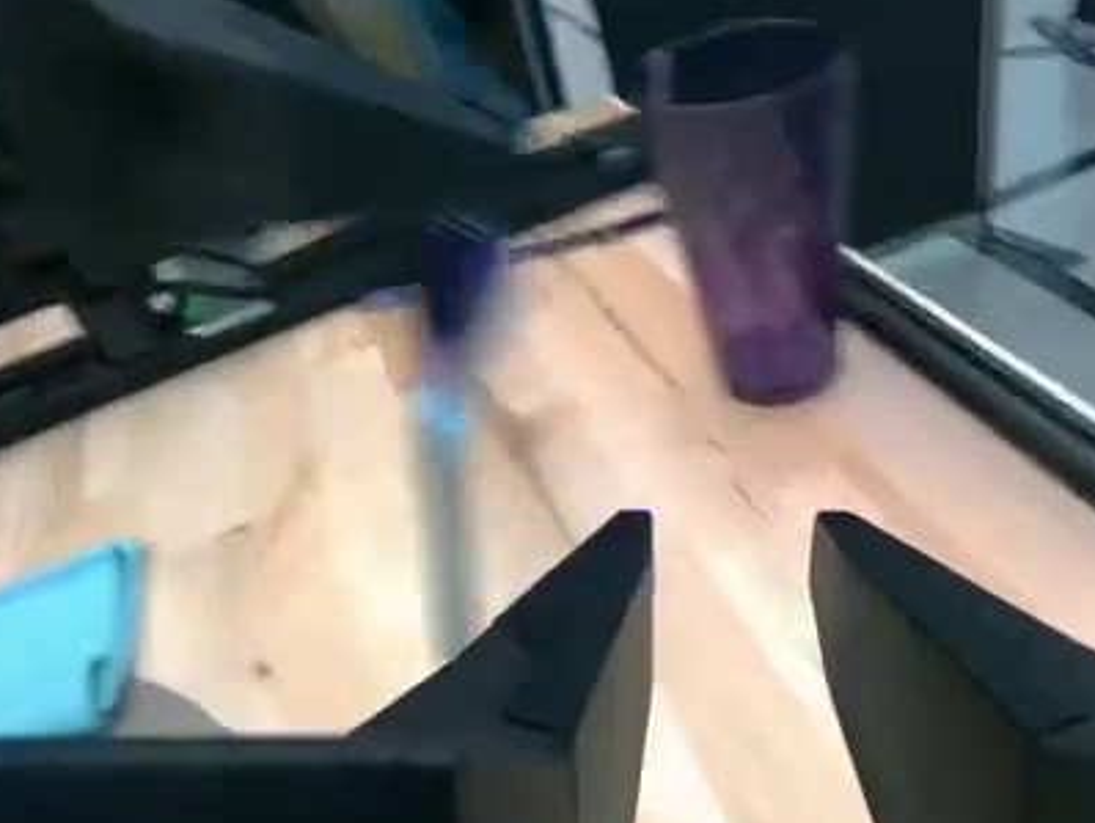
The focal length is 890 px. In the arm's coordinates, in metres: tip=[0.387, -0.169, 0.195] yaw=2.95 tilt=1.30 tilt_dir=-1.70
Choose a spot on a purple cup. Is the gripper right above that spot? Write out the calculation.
Purple cup: at (766, 251)
Where the gripper would land: below the picture
Gap right in the picture ≈ 0.020 m
Gap up in the picture ≈ 0.259 m
Picture right, in the arm's axes = (cos(yaw), sin(yaw)) = (cos(2.95), sin(2.95)) = (-0.982, 0.190)
Picture up, in the arm's axes = (-sin(yaw), cos(yaw)) = (-0.190, -0.982)
Move = gap right × picture right + gap up × picture up = 0.020 × (-0.982, 0.190) + 0.259 × (-0.190, -0.982) = (-0.069, -0.251) m
Target = tip + move = (0.387, -0.169) + (-0.069, -0.251) = (0.318, -0.420) m
Distance to move = √((-0.069)² + (-0.251)²) = 0.260 m
Lined up (within 0.02 m)? 0.260 ≥ 0.02, so no
